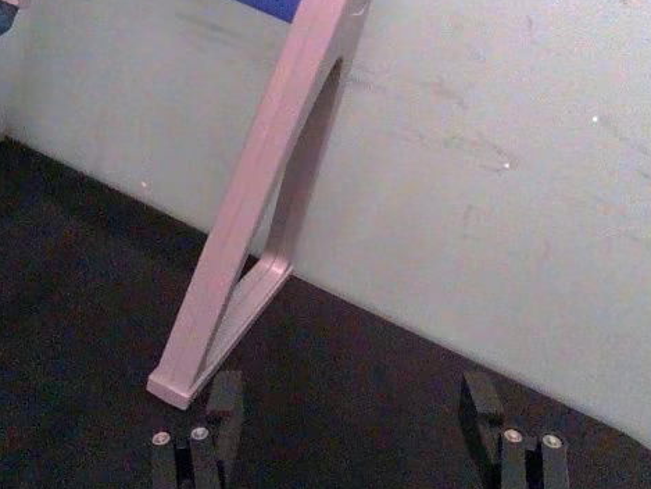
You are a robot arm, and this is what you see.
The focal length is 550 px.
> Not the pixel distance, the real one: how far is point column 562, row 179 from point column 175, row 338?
Close to 27.7 centimetres.
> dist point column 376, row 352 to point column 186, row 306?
Just about 16.5 centimetres.
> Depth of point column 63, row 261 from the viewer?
Its depth is about 37.0 centimetres.
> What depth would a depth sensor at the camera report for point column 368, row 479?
31.0 centimetres or so.
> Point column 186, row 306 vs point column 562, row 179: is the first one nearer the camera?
yes
